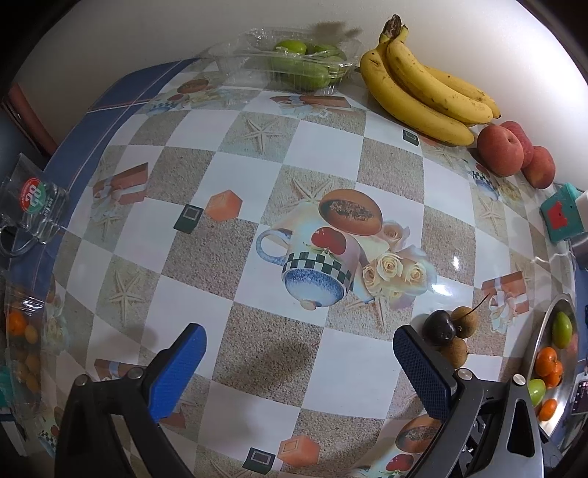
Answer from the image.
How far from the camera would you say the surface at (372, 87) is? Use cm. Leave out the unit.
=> 20
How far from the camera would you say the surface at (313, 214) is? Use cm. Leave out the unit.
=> 17
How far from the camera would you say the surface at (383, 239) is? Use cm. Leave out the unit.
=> 17
